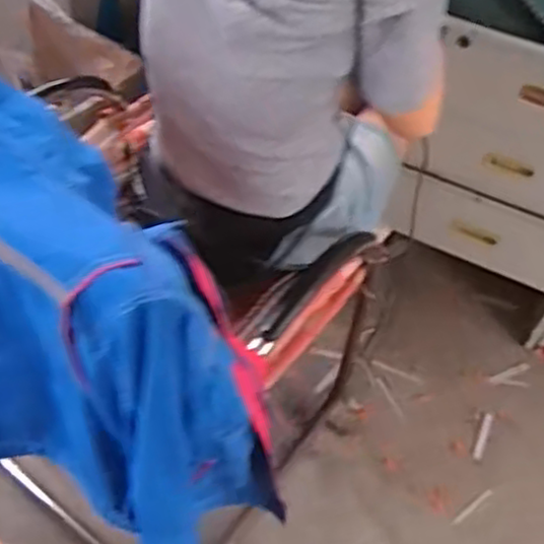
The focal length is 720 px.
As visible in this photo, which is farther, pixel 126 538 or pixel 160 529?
pixel 126 538

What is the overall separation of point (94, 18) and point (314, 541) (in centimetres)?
132.1

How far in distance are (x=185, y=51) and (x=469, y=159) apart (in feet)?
2.56

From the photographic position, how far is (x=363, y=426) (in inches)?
63.86

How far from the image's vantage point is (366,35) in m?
0.78

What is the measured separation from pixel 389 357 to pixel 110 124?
2.814 feet

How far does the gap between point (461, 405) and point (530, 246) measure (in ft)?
1.29

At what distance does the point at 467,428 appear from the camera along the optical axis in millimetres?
1640

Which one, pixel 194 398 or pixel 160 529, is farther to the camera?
pixel 160 529

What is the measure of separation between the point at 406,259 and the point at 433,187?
1.226ft

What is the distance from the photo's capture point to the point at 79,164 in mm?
697

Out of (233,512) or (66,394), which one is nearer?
(66,394)

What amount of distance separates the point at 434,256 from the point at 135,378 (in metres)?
1.32

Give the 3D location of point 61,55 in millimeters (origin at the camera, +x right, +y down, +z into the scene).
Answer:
(-496, -511, 1667)

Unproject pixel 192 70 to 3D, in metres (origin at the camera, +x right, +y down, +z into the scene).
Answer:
(-0.092, -0.233, 0.830)

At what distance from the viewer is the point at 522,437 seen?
1.64 m

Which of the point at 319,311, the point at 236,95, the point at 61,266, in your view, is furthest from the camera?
the point at 319,311

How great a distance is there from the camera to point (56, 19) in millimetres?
1612

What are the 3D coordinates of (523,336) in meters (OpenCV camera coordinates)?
(0.590, 0.152, 1.766)

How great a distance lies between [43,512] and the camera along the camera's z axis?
1468 millimetres

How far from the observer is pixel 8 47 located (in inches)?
70.28

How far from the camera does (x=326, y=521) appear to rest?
1461 mm

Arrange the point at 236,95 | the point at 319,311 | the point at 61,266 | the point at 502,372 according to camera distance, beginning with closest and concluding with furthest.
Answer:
the point at 61,266, the point at 236,95, the point at 319,311, the point at 502,372
